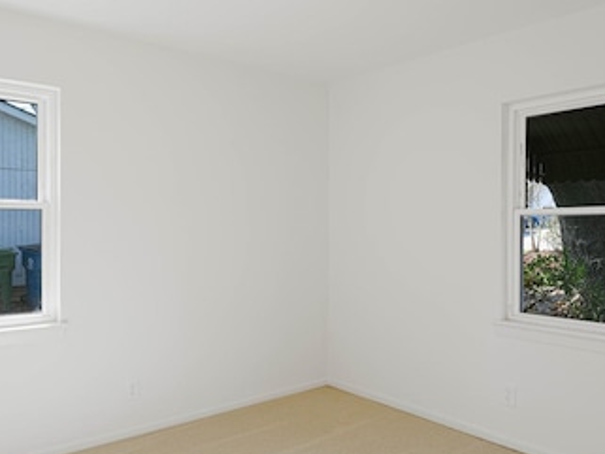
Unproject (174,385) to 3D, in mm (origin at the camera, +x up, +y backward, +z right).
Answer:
(-1077, -3877, -874)

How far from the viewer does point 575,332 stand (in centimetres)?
340

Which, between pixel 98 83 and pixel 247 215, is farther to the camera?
pixel 247 215

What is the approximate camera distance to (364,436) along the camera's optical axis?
372 cm

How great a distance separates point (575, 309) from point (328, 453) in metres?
1.66

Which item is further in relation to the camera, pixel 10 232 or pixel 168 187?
pixel 168 187

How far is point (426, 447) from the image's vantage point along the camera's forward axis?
11.7 ft

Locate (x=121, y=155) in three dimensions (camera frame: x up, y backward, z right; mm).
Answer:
(434, -3644, -1126)

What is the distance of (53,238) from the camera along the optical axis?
340 centimetres

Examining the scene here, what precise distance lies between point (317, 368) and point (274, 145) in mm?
1831

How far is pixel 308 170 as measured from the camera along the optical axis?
4.78m

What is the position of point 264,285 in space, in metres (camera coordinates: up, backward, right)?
(-0.45, -4.45, -0.30)

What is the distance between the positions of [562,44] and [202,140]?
2.24m

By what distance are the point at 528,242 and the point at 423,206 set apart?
0.75 metres

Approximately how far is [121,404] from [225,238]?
52.8 inches

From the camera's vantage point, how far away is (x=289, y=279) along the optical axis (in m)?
4.62

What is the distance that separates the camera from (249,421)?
3972 mm

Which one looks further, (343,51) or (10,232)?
(343,51)

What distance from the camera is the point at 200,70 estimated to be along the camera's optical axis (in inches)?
161

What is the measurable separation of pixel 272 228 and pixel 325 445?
168cm

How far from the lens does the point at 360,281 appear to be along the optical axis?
4621 mm
